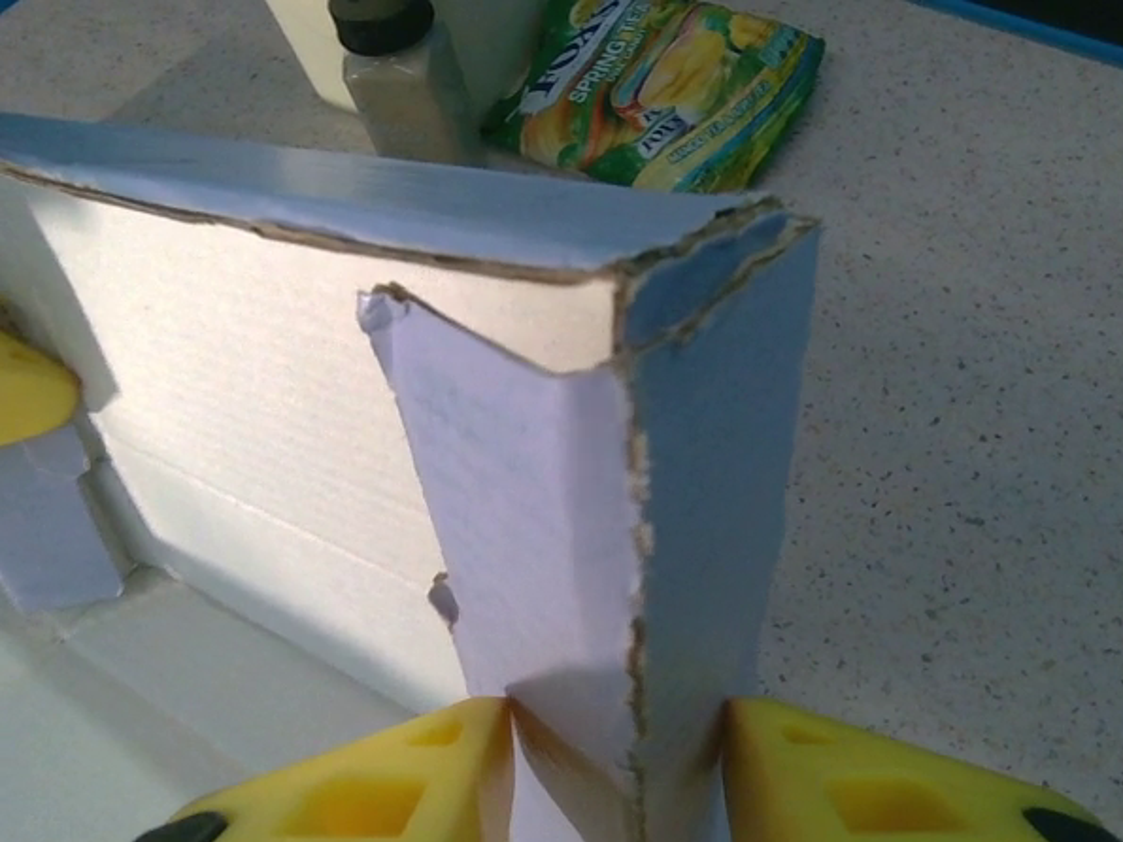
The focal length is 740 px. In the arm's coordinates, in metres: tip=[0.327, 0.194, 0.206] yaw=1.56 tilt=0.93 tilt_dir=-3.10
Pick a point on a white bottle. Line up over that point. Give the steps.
White bottle: pixel (404, 80)
Where the gripper would land: (617, 735)
Gap right in the picture ~ -0.099 m
Gap up in the picture ~ 0.285 m
Picture right, in the arm's axes = (cos(yaw), sin(yaw)) = (cos(1.56), sin(1.56)) = (0.011, 1.000)
Picture up, in the arm's axes = (-sin(yaw), cos(yaw)) = (-1.000, 0.011)
Move = gap right * picture right + gap up * picture up = -0.099 * (0.011, 1.000) + 0.285 * (-1.000, 0.011) = (-0.286, -0.096) m
Goal = tip + move = (0.327, 0.194) + (-0.286, -0.096) = (0.041, 0.098) m
Distance to move = sqrt((-0.286)**2 + (-0.096)**2) = 0.302 m
Lined up already (within 0.02 m)? 0.302 >= 0.02, so no
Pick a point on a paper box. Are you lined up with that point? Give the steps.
Paper box: pixel (589, 348)
Where the gripper would land: (617, 735)
Gap right in the picture ~ 0.002 m
Gap up in the picture ~ 0.023 m
Picture right, in the arm's axes = (cos(yaw), sin(yaw)) = (cos(1.56), sin(1.56)) = (0.011, 1.000)
Picture up, in the arm's axes = (-sin(yaw), cos(yaw)) = (-1.000, 0.011)
Move = gap right * picture right + gap up * picture up = 0.002 * (0.011, 1.000) + 0.023 * (-1.000, 0.011) = (-0.023, 0.002) m
Goal = tip + move = (0.327, 0.194) + (-0.023, 0.002) = (0.304, 0.196) m
Distance to move = sqrt((-0.023)**2 + 0.002**2) = 0.023 m
Lined up (within 0.02 m)? 0.023 >= 0.02, so no
